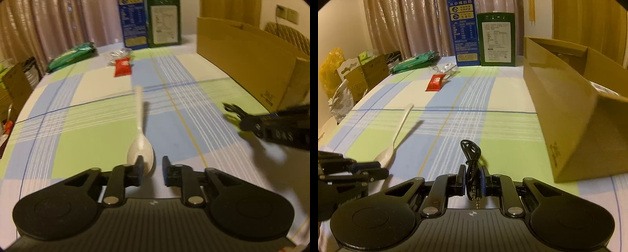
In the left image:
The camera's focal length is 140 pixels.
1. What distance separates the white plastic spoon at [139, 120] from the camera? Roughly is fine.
The white plastic spoon at [139, 120] sits about 223 millimetres away.
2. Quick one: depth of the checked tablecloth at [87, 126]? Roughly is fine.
Maybe 238 millimetres.
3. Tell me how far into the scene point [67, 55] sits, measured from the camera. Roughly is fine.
Estimated at 448 millimetres.
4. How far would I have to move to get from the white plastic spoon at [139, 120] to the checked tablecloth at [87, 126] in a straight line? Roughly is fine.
It's about 98 millimetres.
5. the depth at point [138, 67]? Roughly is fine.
Approximately 381 millimetres.
